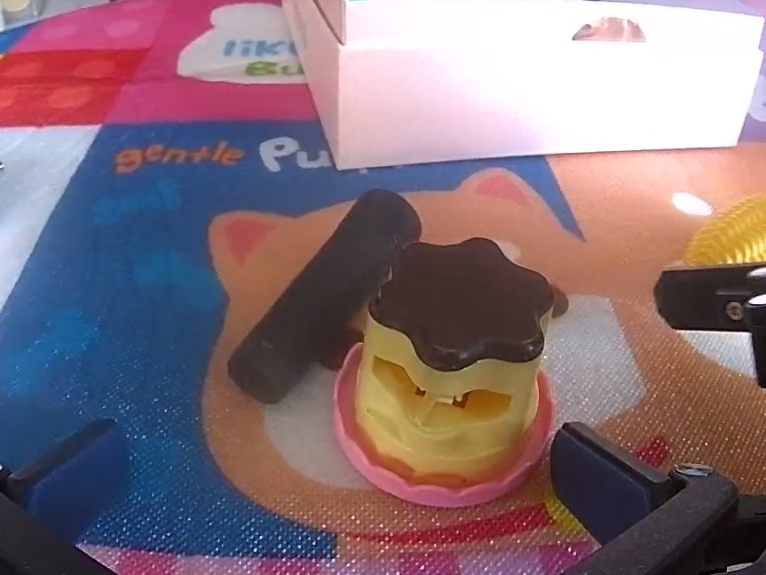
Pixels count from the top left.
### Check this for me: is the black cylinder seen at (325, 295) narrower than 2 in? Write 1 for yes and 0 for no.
1

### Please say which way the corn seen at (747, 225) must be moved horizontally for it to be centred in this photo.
Left.

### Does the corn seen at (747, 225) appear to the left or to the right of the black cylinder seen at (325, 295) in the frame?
Right.

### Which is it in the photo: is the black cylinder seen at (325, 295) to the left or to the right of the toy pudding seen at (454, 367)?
Left.

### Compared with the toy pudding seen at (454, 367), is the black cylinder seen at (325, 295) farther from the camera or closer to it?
Farther.

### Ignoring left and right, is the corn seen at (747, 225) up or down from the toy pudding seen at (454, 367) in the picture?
Up.

